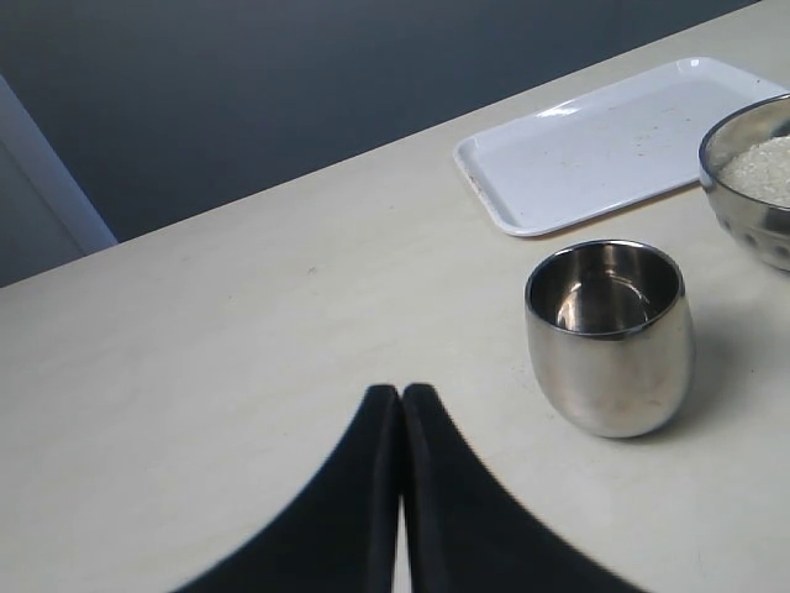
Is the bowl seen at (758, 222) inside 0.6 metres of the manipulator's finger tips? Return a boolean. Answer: true
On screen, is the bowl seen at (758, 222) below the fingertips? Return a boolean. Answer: false
